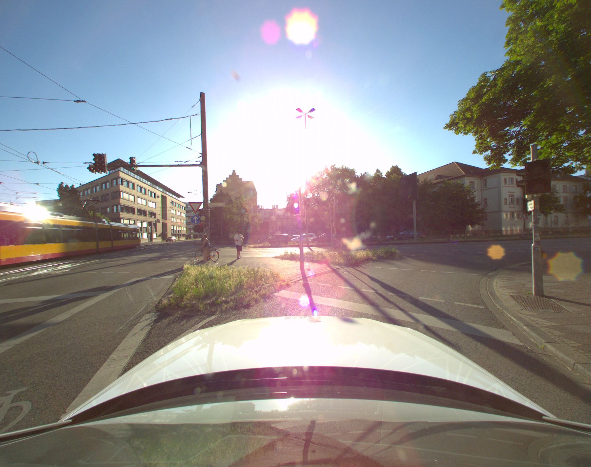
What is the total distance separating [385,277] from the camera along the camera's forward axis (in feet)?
25.1

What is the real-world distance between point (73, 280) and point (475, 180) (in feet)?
202

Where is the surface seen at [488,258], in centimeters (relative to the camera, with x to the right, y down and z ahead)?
(1031, 141, 1205)

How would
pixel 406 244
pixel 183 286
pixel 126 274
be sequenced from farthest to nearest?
pixel 406 244, pixel 126 274, pixel 183 286

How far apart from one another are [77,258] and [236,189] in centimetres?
5997

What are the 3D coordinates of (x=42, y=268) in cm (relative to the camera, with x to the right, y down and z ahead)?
(-1358, 187, 1170)

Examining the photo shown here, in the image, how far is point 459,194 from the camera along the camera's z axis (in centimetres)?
4096

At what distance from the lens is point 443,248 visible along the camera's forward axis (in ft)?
58.8

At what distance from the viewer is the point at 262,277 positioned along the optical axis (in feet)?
22.5

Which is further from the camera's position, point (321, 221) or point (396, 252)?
point (321, 221)

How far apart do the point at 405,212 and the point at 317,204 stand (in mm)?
15501

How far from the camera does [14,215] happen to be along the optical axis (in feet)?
39.0

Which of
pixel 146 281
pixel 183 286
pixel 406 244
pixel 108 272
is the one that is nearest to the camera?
pixel 183 286

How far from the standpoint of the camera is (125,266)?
38.0 feet

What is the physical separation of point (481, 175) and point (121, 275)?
61390 millimetres

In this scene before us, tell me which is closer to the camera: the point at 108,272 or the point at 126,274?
the point at 126,274

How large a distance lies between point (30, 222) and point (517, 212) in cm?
6814

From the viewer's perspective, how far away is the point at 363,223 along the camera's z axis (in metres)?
39.7

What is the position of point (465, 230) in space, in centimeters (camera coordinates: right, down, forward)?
(3539, -28, 4718)

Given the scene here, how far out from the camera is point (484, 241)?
77.4ft

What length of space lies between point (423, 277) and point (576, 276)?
4.18 meters

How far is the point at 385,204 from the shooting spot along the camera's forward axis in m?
38.4
